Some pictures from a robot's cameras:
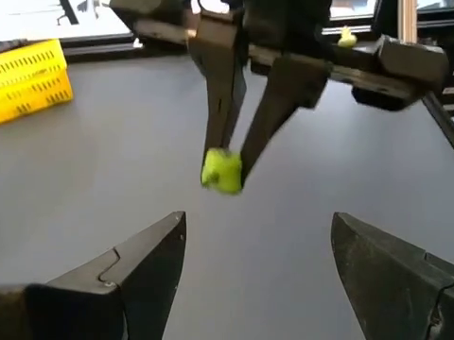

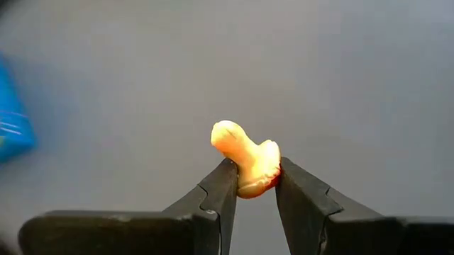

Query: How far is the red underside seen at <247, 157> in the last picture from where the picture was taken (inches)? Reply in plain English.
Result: About 3.7 inches from the camera.
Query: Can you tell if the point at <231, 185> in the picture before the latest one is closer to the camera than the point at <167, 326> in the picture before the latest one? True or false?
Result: true
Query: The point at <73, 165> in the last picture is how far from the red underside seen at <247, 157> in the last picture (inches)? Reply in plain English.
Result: Roughly 8.9 inches in a straight line.
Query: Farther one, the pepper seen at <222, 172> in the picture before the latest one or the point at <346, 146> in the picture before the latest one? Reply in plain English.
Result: It's the point at <346, 146> in the picture before the latest one.
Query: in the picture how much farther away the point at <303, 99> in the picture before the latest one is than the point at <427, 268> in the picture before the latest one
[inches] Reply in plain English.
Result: Around 3.7 inches, I think.
